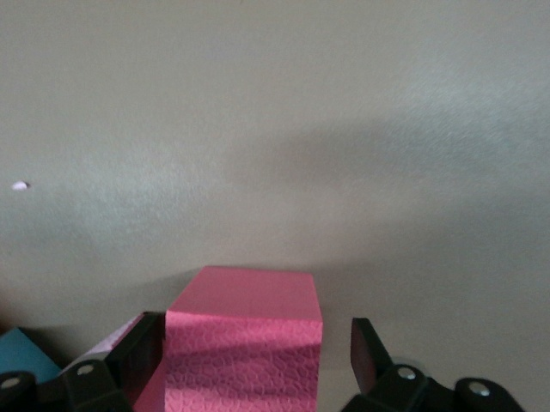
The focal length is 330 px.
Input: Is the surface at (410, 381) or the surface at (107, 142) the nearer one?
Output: The surface at (410, 381).
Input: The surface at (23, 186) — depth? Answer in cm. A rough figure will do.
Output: Roughly 18 centimeters.
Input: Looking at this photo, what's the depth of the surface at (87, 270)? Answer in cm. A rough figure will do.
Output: Roughly 19 centimeters.
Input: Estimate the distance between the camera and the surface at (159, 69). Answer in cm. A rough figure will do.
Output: Roughly 17 centimeters.
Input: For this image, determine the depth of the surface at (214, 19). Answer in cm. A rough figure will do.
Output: Roughly 17 centimeters.
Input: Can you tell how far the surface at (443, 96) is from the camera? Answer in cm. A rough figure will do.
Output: Roughly 17 centimeters.
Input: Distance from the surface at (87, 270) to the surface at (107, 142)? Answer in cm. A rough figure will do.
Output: Roughly 7 centimeters.
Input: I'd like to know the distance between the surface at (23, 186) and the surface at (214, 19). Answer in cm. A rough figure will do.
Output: Roughly 14 centimeters.
